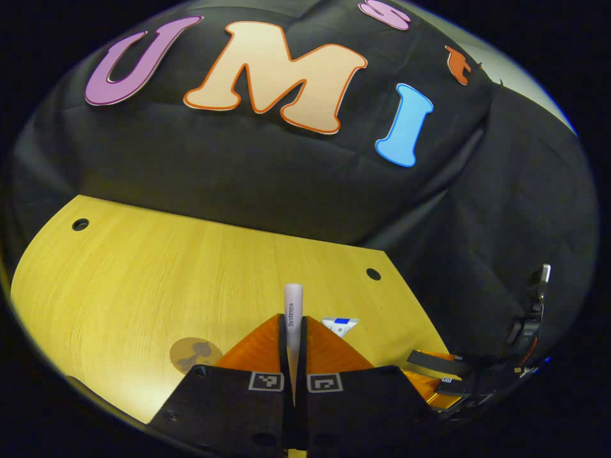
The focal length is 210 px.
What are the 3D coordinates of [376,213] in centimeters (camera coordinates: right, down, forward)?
(24.9, -6.2, 68.1)

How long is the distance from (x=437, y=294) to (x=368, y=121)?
0.77 m

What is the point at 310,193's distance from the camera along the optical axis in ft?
1.87

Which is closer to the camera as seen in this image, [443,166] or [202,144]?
[202,144]

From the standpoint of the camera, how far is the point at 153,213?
1.532 ft

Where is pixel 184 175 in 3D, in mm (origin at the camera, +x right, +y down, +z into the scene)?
(-305, -158, 437)

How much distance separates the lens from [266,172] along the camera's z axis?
1.619ft

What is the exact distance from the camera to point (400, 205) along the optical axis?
686 mm

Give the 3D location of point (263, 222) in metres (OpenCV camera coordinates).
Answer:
(-0.125, -0.021, 0.602)

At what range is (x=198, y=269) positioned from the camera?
39.2 centimetres

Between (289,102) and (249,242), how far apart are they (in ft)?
1.39

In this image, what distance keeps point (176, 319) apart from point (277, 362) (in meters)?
0.30

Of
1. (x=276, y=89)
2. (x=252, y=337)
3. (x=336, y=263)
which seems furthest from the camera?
(x=336, y=263)

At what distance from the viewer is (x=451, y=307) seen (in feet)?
1.96

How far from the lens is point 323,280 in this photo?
51.7cm

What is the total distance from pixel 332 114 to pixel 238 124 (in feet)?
0.74

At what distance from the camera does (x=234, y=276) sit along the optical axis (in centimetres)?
41.9

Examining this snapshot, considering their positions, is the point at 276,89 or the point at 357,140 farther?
the point at 357,140

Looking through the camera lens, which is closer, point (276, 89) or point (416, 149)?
point (276, 89)

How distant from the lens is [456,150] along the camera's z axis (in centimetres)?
57.4

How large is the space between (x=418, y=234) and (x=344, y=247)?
1.238 ft

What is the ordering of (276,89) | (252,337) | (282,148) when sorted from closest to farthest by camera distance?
1. (252,337)
2. (276,89)
3. (282,148)

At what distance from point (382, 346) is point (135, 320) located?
0.50 m
